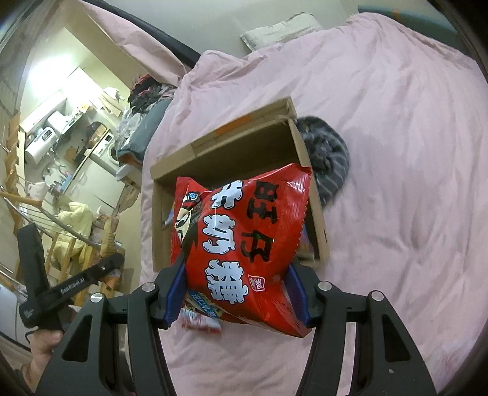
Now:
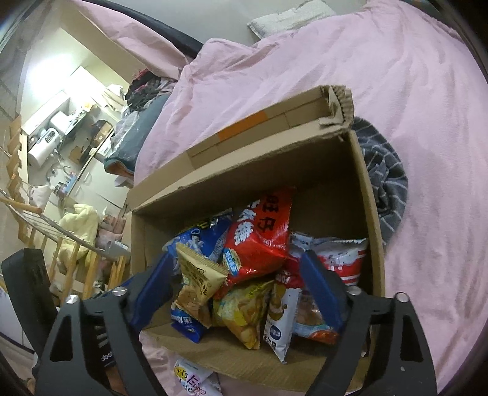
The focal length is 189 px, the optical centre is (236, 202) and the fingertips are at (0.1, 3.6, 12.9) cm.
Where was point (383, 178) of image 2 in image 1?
[327, 152]
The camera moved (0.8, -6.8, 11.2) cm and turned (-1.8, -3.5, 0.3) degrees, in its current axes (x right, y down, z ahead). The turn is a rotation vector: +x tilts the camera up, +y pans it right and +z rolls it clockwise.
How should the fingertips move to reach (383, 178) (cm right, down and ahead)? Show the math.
Same point in image 1: (327, 152)
Lens distortion: too large to triangulate
Depth by eye ≈ 15.9 cm
Right of the camera ≈ 16.1 cm
Down from the camera ≈ -2.7 cm
Offset = (right, down, depth) - fingertips = (16.1, -2.7, 15.9) - (0.1, 3.6, 12.9) = (16.0, -6.3, 3.0) cm
If I closed now, would that point be between the fingertips? no
